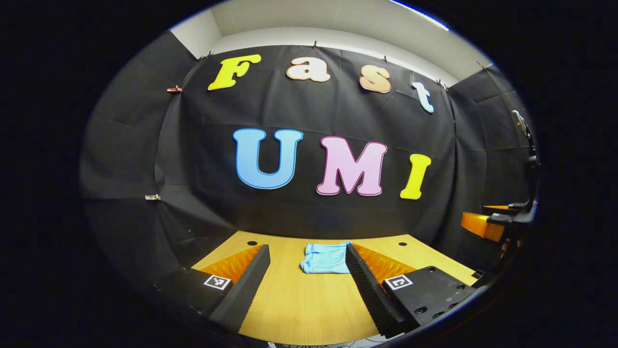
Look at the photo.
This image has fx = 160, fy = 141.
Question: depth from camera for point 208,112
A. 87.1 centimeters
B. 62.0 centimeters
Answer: B. 62.0 centimeters

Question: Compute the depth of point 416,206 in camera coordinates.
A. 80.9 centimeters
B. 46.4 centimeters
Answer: A. 80.9 centimeters

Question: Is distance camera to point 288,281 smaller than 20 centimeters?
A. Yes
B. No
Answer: B. No

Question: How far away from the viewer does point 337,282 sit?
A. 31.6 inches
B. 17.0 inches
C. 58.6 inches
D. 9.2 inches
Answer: B. 17.0 inches

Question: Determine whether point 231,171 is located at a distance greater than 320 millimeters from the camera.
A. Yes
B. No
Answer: A. Yes

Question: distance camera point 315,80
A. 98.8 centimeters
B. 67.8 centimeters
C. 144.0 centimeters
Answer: B. 67.8 centimeters

